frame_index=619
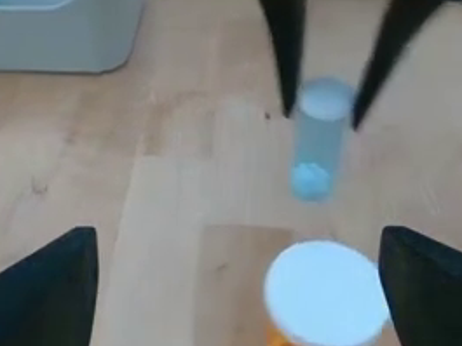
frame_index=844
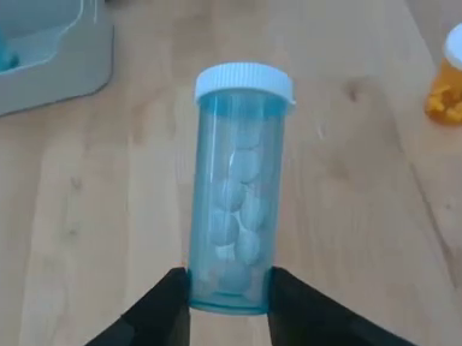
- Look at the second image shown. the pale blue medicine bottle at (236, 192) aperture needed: 2.2 centimeters
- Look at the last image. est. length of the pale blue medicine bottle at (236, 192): 6.1 centimeters
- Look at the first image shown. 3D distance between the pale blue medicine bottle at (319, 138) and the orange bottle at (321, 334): 9.8 centimeters
